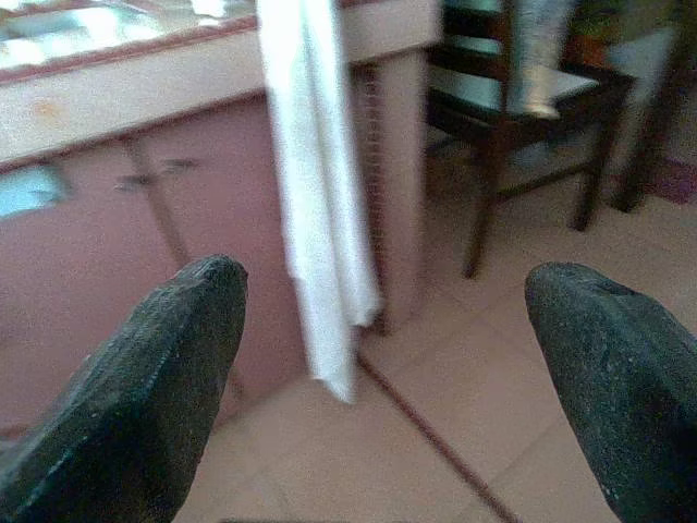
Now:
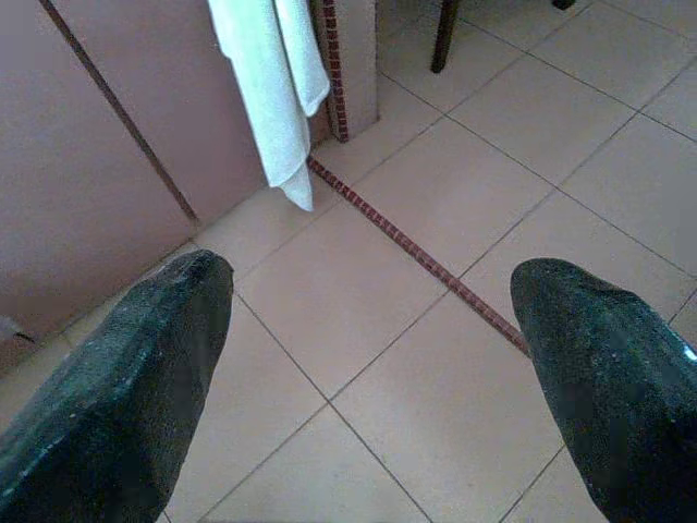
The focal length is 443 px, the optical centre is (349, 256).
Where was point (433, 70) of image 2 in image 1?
[467, 276]
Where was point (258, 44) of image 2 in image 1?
[322, 272]
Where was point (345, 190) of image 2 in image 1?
[382, 381]
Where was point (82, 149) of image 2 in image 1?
hidden
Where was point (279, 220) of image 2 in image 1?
[319, 405]
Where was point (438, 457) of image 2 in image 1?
out of view
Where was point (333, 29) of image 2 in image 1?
[382, 251]
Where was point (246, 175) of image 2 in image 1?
[294, 361]
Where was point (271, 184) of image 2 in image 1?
[317, 376]
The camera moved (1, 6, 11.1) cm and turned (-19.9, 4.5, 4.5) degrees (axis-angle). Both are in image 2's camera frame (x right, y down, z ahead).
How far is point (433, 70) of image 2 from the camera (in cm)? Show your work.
Same point in image 1: (467, 276)
Lens distortion: small
With the camera's turn undone = (467, 276) rotated by (19.9, -4.5, -4.5) degrees = (430, 111)
Shift in y = 111 - 70 = 41 px
Pixels from centre = 111 - 256 = -145 px
Depth = (focal length * move down - pixels from centre * move ahead) / shift = (443 * 6 - (-145) * 11.1) / 41 = (2658 - (-1609.5)) / 41 = 4267.5 / 41 = 104.1 cm
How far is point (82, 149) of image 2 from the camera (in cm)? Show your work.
Same point in image 1: hidden, so can't triangulate
Depth by eye: about 61.1 cm
